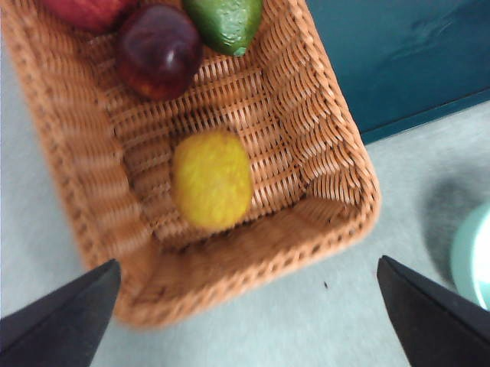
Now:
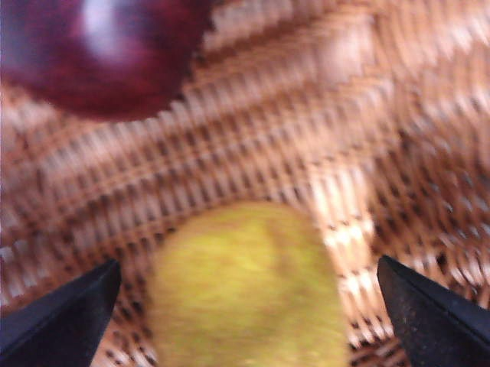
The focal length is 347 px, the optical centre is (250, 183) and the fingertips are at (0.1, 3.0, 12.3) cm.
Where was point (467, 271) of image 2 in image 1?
[308, 175]
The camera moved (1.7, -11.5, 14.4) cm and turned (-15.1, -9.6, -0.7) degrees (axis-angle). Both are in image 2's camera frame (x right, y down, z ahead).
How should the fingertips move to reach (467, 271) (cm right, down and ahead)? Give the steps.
In image 1: (308, 175)
Lens distortion: small
With the camera's turn undone = (308, 175) rotated by (15.1, 9.6, 0.7) degrees = (375, 79)
Parallax in y = 79 - 271 = -192 px
Pixels from centre = 79 - 183 = -104 px
Depth = (focal length * move down - pixels from centre * move ahead) / parallax = (347 * (-11.5) - (-104) * 14.4) / (-192) = (-3990.5 - (-1497.6)) / (-192) = -2492.9 / (-192) = 13.0 cm
Right of the camera = (x - centre x) * depth / focal length = (467 - 250) * 13.0 / 347 = 8.1 cm
Down from the camera = (y - centre y) * depth / focal length = (271 - 183) * 13.0 / 347 = 3.3 cm
Offset = (right, down, depth) - fingertips = (8.1, 3.3, 13.0) - (0.1, 3.0, 12.3) = (8.0, 0.3, 0.7) cm
Is that point where the fingertips would close? no
